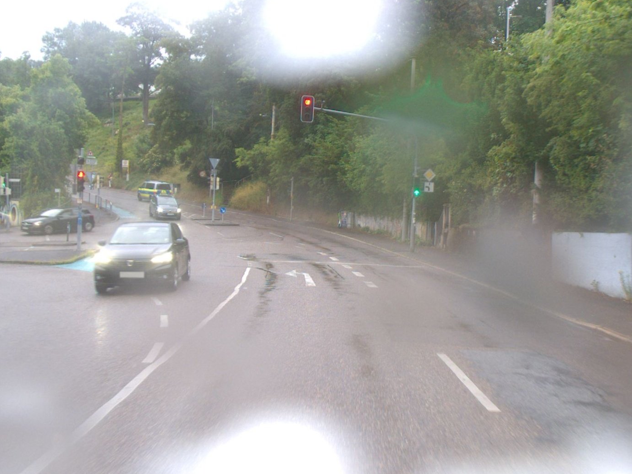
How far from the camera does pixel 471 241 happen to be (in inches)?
1187

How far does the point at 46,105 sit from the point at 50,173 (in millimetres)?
5806

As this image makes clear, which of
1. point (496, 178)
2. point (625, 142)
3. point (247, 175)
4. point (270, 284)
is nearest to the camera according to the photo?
point (625, 142)

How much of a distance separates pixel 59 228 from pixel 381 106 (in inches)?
921

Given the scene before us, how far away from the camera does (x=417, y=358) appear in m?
9.09

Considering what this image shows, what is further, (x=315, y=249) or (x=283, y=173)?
(x=283, y=173)

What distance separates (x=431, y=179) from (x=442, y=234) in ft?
10.6

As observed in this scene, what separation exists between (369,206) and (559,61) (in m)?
30.8

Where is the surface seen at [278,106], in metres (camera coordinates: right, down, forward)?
(-3.09, -10.21, 60.90)

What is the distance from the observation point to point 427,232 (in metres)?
36.8

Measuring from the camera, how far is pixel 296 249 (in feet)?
117

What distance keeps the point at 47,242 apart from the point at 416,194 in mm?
20696

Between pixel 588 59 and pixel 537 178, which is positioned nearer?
pixel 588 59

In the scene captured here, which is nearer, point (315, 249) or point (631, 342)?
point (631, 342)

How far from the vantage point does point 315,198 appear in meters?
58.1

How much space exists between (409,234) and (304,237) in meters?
7.87

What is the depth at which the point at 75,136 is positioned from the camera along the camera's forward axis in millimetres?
58556

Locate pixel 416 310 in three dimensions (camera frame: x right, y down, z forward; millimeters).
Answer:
(2006, 1387, 14705)

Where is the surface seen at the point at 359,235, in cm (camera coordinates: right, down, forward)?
(281, -10, 4748)

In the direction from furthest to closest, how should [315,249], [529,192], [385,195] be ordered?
[385,195], [315,249], [529,192]

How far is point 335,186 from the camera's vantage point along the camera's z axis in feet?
165

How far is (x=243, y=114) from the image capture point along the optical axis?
7659 centimetres

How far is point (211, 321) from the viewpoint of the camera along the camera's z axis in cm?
1256
